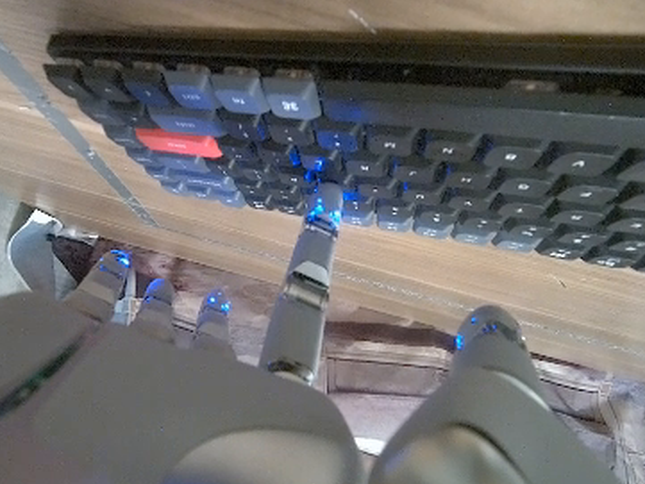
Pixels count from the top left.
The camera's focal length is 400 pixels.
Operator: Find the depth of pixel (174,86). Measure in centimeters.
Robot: Around 13.6 cm.
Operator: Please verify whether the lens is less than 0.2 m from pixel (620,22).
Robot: Yes.
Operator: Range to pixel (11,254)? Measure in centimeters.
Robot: Around 54.4 cm.
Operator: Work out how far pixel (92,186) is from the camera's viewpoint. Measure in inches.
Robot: Around 14.3 in.
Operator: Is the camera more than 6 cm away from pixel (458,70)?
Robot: Yes.
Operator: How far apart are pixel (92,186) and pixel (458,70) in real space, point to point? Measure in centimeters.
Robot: Around 35.8 cm.
